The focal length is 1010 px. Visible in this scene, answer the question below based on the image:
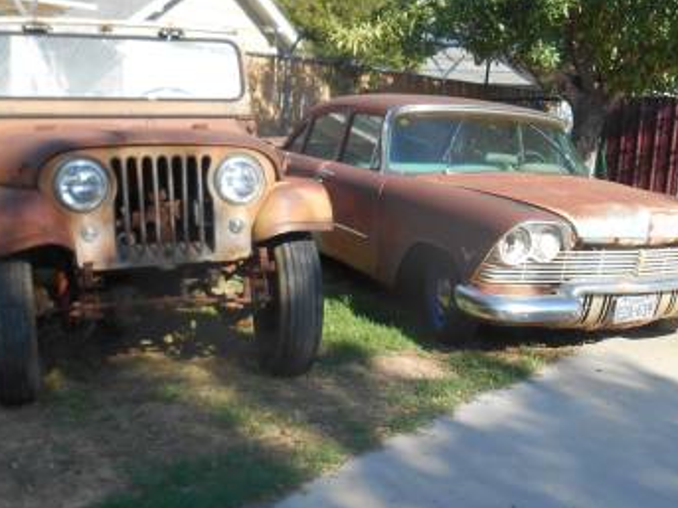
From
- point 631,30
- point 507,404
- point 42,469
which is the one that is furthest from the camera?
point 631,30

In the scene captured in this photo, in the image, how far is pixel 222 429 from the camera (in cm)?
464

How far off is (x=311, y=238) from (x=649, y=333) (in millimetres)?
2978

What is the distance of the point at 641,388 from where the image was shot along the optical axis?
5.64 meters

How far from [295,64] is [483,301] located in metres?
8.21

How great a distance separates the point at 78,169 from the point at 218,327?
2040 mm

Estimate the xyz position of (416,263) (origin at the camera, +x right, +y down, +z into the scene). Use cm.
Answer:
(50, 6, 648)

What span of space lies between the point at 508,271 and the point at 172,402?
1.93m

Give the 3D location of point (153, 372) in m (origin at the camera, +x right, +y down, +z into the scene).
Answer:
(-0.99, 0.64, 5.44)

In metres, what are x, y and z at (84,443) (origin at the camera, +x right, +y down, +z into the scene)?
(-1.11, 0.83, 4.43)

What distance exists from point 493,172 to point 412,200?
841 mm

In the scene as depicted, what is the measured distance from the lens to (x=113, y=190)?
14.9 feet

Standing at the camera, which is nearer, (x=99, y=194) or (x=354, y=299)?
(x=99, y=194)

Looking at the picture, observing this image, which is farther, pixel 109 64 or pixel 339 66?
pixel 339 66

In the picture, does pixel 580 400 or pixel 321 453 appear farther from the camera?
pixel 580 400

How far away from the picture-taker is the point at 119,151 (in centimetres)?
455

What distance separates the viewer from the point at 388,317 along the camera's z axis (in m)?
6.87

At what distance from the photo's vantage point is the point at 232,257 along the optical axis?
4.86 metres

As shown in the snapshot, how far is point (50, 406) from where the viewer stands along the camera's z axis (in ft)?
15.9

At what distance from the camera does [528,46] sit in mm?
10095

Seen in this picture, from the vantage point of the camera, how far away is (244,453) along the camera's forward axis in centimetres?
437

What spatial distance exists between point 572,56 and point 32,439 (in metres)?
7.76

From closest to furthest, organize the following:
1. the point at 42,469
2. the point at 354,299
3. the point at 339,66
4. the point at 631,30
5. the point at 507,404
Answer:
1. the point at 42,469
2. the point at 507,404
3. the point at 354,299
4. the point at 631,30
5. the point at 339,66
